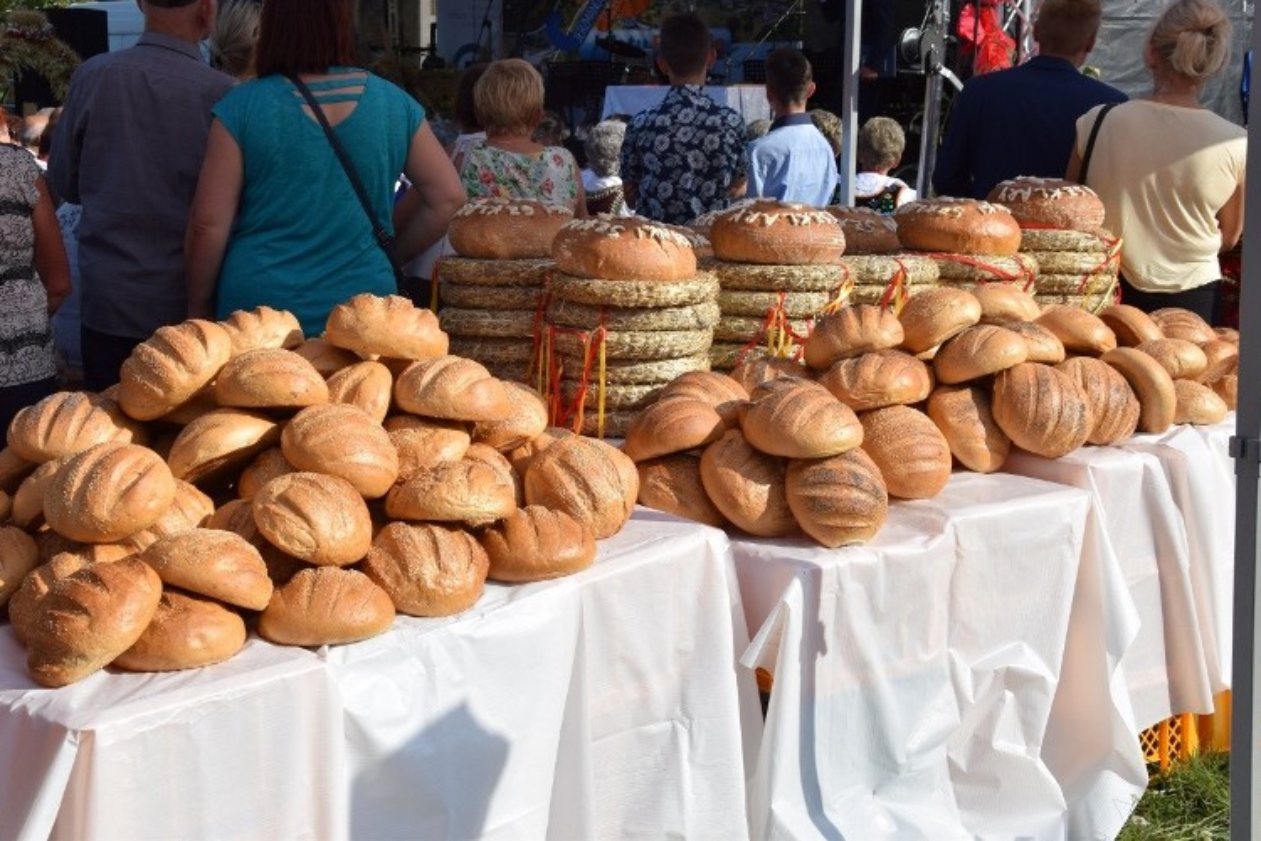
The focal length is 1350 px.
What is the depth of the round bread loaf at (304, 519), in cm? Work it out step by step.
Edge pixels: (252, 517), (371, 518)
Physical size ≈ 15.7 cm
Size in the image = √((371 - 252)² + (518 - 517)²) = 119 px
Depth = focal length · physical size / size in the image = 1350 · 15.7 / 119 = 178.1 cm
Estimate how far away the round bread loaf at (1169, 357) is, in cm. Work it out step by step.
Edge pixels: (1155, 339), (1199, 377)
Physical size ≈ 12.4 cm
Size in the image = √((1199 - 1155)² + (377 - 339)²) = 58 px
Depth = focal length · physical size / size in the image = 1350 · 12.4 / 58 = 288.6 cm
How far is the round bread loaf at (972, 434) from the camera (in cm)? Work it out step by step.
Edge pixels: (941, 386), (993, 472)
Physical size ≈ 19.2 cm
Size in the image = √((993 - 941)² + (472 - 386)²) = 100 px
Depth = focal length · physical size / size in the image = 1350 · 19.2 / 100 = 259.2 cm
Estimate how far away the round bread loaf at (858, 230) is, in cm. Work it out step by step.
Edge pixels: (826, 210), (900, 251)
Physical size ≈ 21.4 cm
Size in the image = √((900 - 826)² + (251 - 210)²) = 85 px
Depth = focal length · physical size / size in the image = 1350 · 21.4 / 85 = 339.9 cm
